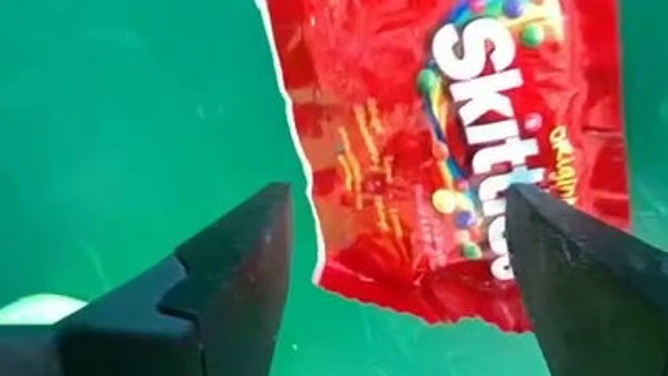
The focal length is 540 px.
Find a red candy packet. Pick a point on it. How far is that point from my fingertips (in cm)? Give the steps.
Where the fingertips would meet: pixel (414, 213), depth ~ 10.9 cm
Red candy packet: pixel (456, 118), depth ~ 10.7 cm
Forward = object depth - fingertip depth = 10.7 - 10.9 = -0.2 cm
Right of the fingertips ~ 0.8 cm
Down from the fingertips ~ -1.9 cm
Distance = sqrt(forward**2 + right**2 + down**2) = sqrt((-0.2)**2 + 0.8**2 + (-1.9)**2) = 2.1 cm
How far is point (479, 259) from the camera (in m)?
0.12
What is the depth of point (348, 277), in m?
0.13
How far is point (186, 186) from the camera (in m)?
0.15
